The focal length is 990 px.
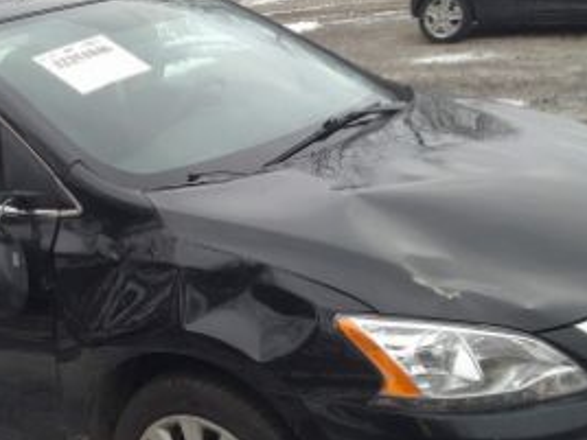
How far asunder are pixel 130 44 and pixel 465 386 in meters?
1.73

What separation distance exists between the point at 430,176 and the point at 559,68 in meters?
7.33

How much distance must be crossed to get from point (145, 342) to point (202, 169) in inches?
22.9

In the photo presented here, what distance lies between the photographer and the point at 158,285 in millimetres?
2534

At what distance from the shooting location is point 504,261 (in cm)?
246

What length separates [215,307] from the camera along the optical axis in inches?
96.1

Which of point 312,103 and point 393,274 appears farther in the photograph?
point 312,103

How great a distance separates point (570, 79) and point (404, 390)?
7.50m

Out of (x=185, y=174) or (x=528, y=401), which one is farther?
(x=185, y=174)

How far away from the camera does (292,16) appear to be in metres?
16.4

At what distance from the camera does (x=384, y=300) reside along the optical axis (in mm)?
2336

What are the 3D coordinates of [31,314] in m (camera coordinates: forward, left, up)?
(2.78, 0.75, -0.27)

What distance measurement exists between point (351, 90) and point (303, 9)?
13988mm

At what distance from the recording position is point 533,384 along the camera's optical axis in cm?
228

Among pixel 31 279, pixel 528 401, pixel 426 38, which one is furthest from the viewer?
pixel 426 38

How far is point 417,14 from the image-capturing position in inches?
471

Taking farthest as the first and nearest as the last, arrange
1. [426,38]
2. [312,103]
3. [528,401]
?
[426,38] → [312,103] → [528,401]

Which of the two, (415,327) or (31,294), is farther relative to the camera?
(31,294)

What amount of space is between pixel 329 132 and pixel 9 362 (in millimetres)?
1227

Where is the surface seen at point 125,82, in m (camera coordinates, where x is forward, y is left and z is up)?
(3.17, 0.53, 0.44)

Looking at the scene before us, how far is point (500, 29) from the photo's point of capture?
471 inches

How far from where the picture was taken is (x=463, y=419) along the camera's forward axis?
2.25 meters

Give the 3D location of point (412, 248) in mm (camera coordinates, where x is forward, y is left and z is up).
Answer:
(2475, -284, -73)
